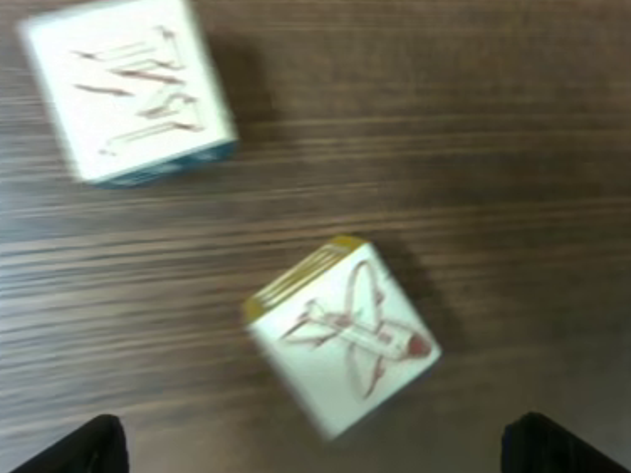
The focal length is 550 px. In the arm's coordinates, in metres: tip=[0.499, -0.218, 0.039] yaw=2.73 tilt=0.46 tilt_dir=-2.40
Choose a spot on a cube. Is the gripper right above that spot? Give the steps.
Cube: pixel (119, 62)
Where the gripper would land: (301, 408)
Offset right in the picture ≈ -0.036 m
Offset up in the picture ≈ 0.069 m
Picture right, in the arm's axes = (cos(yaw), sin(yaw)) = (cos(2.73), sin(2.73)) = (-0.916, 0.400)
Picture up, in the arm's axes = (-sin(yaw), cos(yaw)) = (-0.400, -0.916)
Move = offset right · picture right + offset up · picture up = -0.036 · (-0.916, 0.400) + 0.069 · (-0.400, -0.916) = (0.005, -0.078) m
Goal = tip + move = (0.499, -0.218) + (0.005, -0.078) = (0.504, -0.296) m
Distance to move = √(0.005² + (-0.078)²) = 0.078 m
Lined up (within 0.02 m)? 0.078 ≥ 0.02, so no
